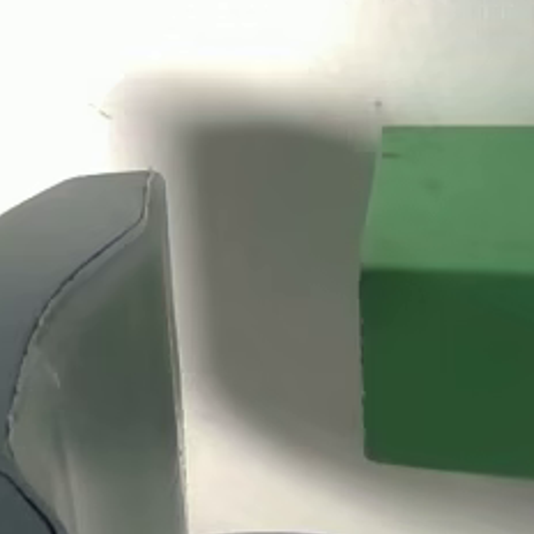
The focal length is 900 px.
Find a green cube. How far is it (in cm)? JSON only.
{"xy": [521, 252], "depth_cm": 11.7}
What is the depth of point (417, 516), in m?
0.20
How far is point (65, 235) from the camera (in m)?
0.10
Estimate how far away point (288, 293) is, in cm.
17.8
